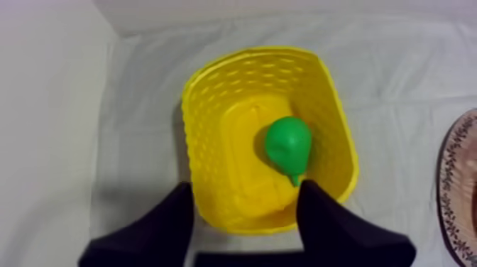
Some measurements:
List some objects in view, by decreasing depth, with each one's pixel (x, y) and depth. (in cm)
1. yellow plastic basket: [228, 105]; 44.6 cm
2. green toy pear: [287, 142]; 36.2 cm

